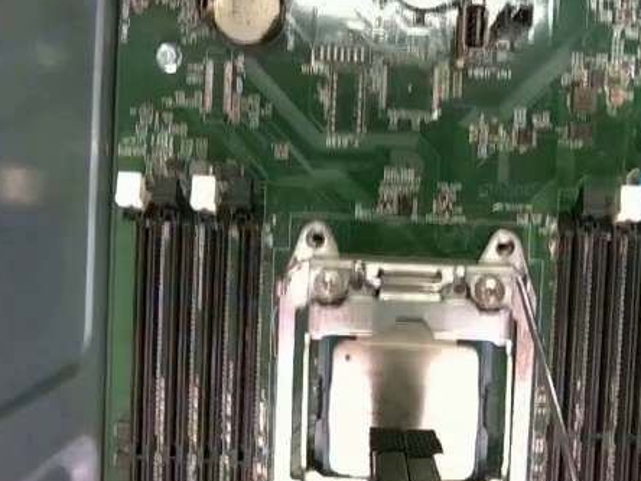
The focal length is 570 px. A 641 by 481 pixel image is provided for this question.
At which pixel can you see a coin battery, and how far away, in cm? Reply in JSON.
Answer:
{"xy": [246, 7], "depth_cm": 16.3}

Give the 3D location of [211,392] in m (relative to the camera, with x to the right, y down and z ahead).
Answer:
(-0.032, 0.045, 0.176)

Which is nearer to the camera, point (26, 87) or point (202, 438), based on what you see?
point (26, 87)

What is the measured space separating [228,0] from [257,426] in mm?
126

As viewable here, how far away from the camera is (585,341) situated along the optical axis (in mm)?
163

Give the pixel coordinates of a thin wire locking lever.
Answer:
[546,376]

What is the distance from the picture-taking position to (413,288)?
16.4 cm

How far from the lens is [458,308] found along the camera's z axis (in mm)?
162

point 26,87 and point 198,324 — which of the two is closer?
point 26,87

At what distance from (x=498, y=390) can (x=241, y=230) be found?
0.292 ft

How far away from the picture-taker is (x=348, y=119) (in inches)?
6.62

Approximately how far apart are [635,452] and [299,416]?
3.93 inches

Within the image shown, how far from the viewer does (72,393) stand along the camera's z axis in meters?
0.166

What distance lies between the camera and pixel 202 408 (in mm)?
176

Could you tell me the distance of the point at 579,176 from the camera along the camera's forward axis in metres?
0.163

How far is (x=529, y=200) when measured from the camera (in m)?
0.165

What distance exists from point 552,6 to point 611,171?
0.170 feet

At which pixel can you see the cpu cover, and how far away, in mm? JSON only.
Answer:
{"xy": [406, 288], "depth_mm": 164}

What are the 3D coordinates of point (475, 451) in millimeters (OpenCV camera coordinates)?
(45, 61, 166)
